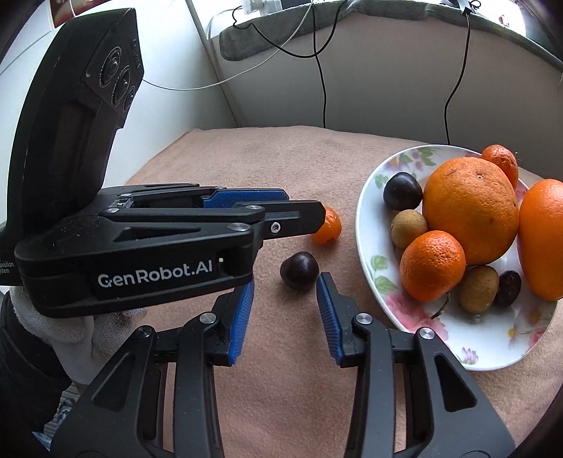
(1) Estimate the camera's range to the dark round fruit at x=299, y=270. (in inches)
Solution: Maybe 5.2 inches.
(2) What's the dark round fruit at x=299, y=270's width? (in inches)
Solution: The dark round fruit at x=299, y=270: about 1.0 inches.
